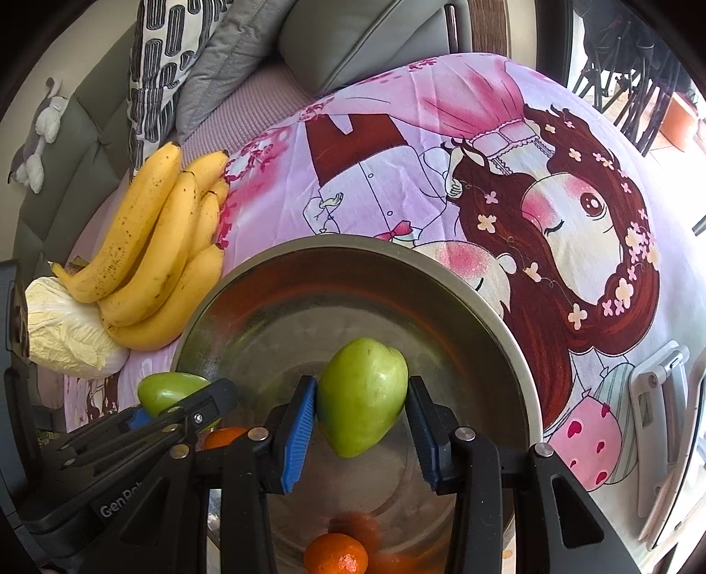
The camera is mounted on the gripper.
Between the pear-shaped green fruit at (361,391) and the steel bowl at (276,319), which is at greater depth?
The steel bowl, it's more distant.
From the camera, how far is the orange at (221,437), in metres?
The orange at (221,437) sits about 0.135 m away.
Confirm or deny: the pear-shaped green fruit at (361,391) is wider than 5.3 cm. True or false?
False
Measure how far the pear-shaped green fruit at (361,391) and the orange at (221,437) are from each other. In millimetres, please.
Straight line: 100 mm.
